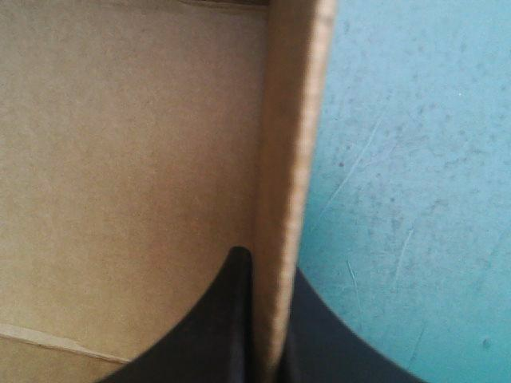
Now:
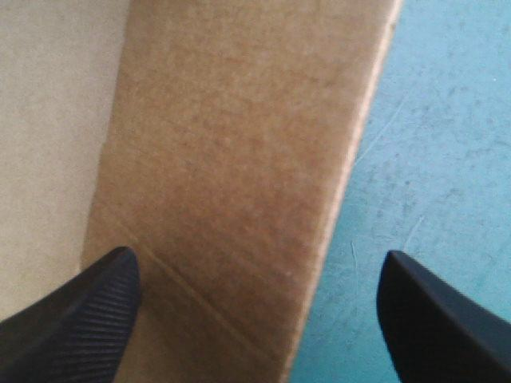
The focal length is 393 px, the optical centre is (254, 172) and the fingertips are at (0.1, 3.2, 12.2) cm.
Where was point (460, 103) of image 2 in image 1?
[430, 120]
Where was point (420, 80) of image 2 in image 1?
[389, 104]
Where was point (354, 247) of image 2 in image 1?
[351, 266]
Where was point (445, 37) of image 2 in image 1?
[407, 62]
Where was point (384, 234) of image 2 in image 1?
[378, 251]
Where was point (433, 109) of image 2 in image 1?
[406, 129]
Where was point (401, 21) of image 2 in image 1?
[363, 53]
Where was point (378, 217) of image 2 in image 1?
[370, 235]
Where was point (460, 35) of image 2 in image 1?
[421, 58]
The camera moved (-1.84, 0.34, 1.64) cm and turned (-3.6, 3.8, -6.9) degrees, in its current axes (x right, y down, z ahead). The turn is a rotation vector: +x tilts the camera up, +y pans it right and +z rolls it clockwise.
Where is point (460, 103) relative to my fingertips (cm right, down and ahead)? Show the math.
Same point in image 1: (430, 120)
Lens distortion: small
Corrected for the turn = (430, 120) rotated by (3.6, -3.8, 6.9) degrees = (407, 116)
Shift in x = 407 - 460 = -53 px
Pixels from centre = 407 - 254 = 153 px
Depth = (focal length * move right - pixels from centre * move ahead) / shift = (393 * (-1.84) - 153 * 1.64) / (-53) = (-723.12 - 250.92) / (-53) = -974.04 / (-53) = 18.4 cm
Right of the camera = (x - centre x) * depth / focal length = (460 - 254) * 18.4 / 393 = 9.6 cm
Down from the camera = (y - centre y) * depth / focal length = (103 - 172) * 18.4 / 393 = -3.2 cm
Offset = (right, down, depth) - fingertips = (9.6, -3.2, 18.4) - (0.1, 3.2, 12.2) = (9.5, -6.4, 6.2) cm
Between the fingers? no
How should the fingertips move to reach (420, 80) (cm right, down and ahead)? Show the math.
Same point in image 1: (389, 104)
Lens distortion: small
Corrected for the turn = (389, 104) rotated by (3.6, -3.8, 6.9) degrees = (370, 95)
Shift in x = 370 - 420 = -50 px
Pixels from centre = 370 - 254 = 116 px
Depth = (focal length * move right - pixels from centre * move ahead) / shift = (393 * (-1.84) - 116 * 1.64) / (-50) = (-723.12 - 190.24) / (-50) = -913.36 / (-50) = 18.3 cm
Right of the camera ~ 7.6 cm
Down from the camera ~ -4.2 cm
Offset = (right, down, depth) - fingertips = (7.6, -4.2, 18.3) - (0.1, 3.2, 12.2) = (7.5, -7.4, 6.1) cm
Between the fingers? no
